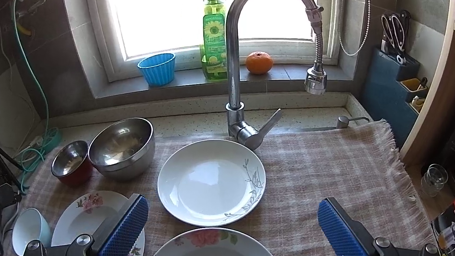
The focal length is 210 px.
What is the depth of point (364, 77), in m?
0.499
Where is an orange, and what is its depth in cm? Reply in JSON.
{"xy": [259, 62], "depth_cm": 51.8}
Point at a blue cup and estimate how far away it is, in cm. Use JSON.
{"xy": [158, 68], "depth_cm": 49.6}
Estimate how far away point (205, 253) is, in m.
0.252
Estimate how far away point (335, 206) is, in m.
0.093
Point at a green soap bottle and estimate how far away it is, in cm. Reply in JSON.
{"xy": [214, 41], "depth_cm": 46.2}
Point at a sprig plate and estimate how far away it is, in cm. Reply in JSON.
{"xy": [212, 183], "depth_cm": 35.5}
